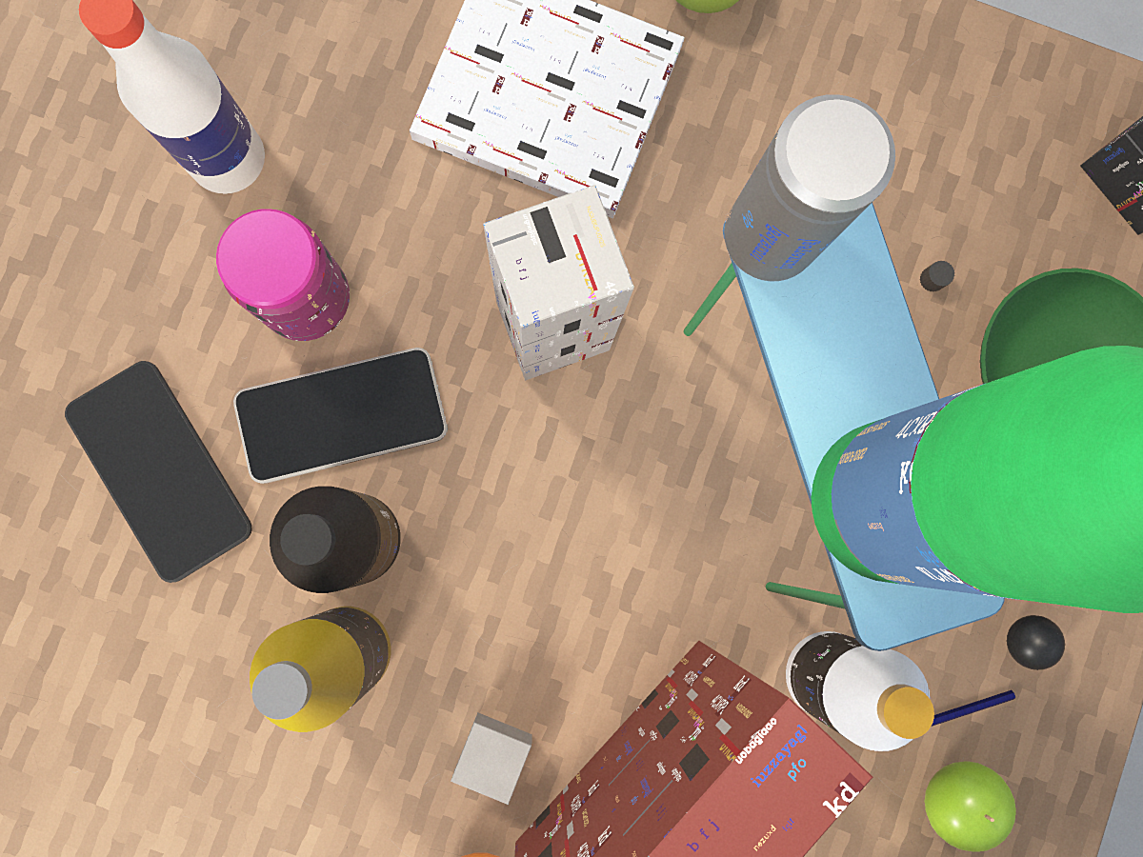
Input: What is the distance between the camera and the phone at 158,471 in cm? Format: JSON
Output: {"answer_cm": 79.1}
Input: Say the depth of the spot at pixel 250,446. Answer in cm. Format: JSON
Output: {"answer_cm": 79.5}
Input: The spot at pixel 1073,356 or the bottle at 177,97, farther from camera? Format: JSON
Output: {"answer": "bottle at 177,97"}
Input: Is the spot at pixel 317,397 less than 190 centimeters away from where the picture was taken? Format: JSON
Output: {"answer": true}
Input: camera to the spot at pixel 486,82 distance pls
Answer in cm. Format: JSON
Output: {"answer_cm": 81.7}
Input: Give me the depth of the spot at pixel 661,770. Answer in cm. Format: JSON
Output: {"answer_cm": 60.1}
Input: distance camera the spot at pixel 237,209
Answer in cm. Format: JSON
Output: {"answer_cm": 82.1}
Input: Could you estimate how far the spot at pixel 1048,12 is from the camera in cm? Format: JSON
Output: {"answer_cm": 177.8}
